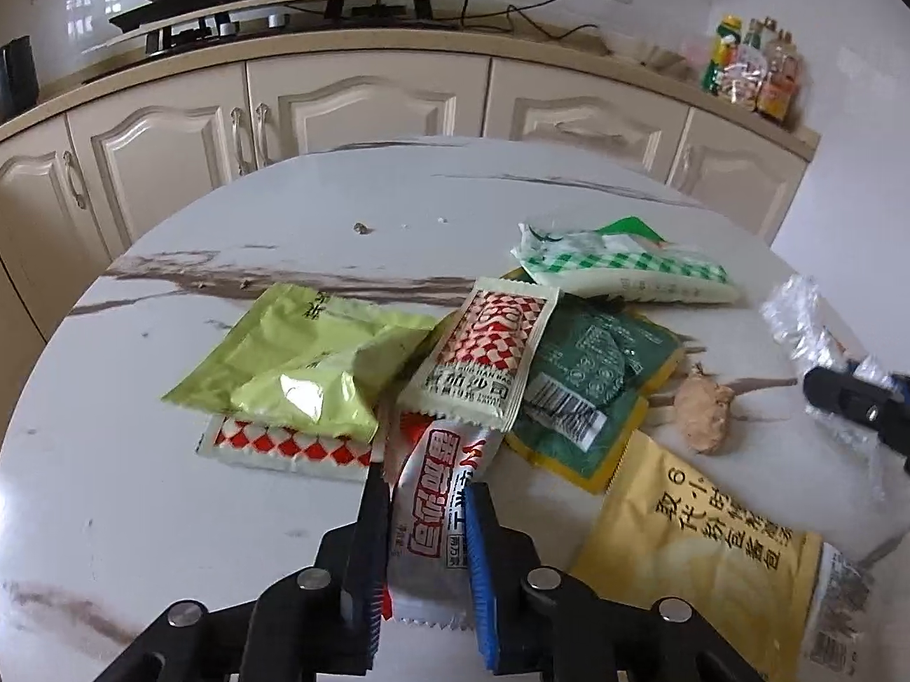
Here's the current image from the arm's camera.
Hey, how would you shift the yellow packet at (x=689, y=539) so it ends up where the red-checked sachet at (x=486, y=350) is? Use the camera's left/right, up/down and forward/back.
[a] 6.4 cm to the right; 6.2 cm up; 3.6 cm forward
[b] 6.4 cm to the right; 6.2 cm down; 3.6 cm forward
[c] 6.4 cm to the left; 6.2 cm down; 3.6 cm forward
[d] 6.4 cm to the left; 6.2 cm up; 3.6 cm forward
=> d
Is a finger opening of 6.3 cm too small for the red-checked sachet at (x=486, y=350)?
[a] No
[b] Yes
=> a
With the green-checked white bag at (x=626, y=266) as the goal, is the required motion of the red-checked sachet at (x=486, y=350) to the left or to the right in the image?
[a] left
[b] right
=> b
To get the dark green packet at (x=591, y=385) over to the red-and-white sachet at (x=433, y=525), would it have to go right or left in the image?
[a] left
[b] right
=> a
To be at the green-checked white bag at (x=626, y=266), must the red-and-white sachet at (x=433, y=525) go farther from the camera or closer to it?
[a] farther
[b] closer
=> a
To be placed on the green-checked white bag at (x=626, y=266), does the yellow packet at (x=689, y=539) have to go down or up in the frame?
[a] down
[b] up
=> b
With the red-and-white sachet at (x=433, y=525) as the reference, is the dark green packet at (x=591, y=385) down or up on screen?
[a] down
[b] up
=> b
